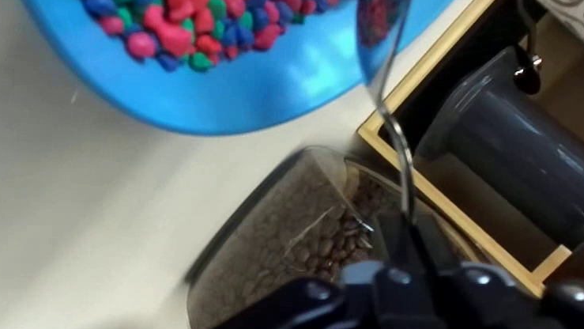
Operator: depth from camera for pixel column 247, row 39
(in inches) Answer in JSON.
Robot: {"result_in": 6.8}
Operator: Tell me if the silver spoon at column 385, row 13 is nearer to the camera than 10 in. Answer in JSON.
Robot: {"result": true}
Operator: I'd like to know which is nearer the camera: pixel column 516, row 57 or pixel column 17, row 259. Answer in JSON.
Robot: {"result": "pixel column 17, row 259"}
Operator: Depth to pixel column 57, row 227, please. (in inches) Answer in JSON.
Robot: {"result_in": 10.0}
